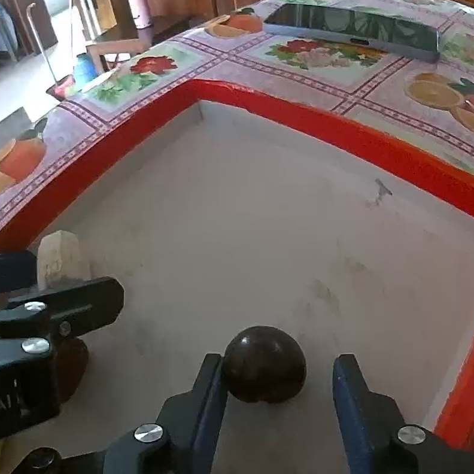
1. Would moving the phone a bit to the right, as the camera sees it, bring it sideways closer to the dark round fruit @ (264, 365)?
no
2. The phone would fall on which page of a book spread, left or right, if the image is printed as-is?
right
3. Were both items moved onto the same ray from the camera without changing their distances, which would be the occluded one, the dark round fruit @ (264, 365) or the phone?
the phone
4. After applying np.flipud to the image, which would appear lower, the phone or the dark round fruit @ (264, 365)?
the phone
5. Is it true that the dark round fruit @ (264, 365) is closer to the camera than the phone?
yes
